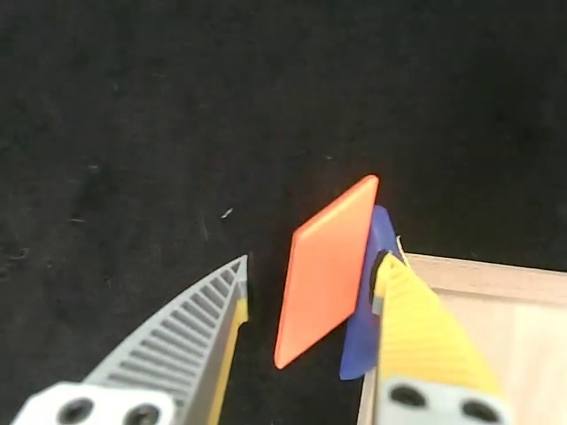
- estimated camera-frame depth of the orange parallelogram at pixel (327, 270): 5 inches
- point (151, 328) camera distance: 4 inches
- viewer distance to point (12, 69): 5 inches
